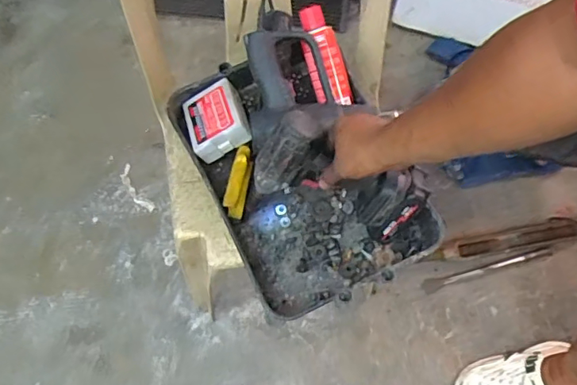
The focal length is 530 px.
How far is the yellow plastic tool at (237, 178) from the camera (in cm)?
79.8
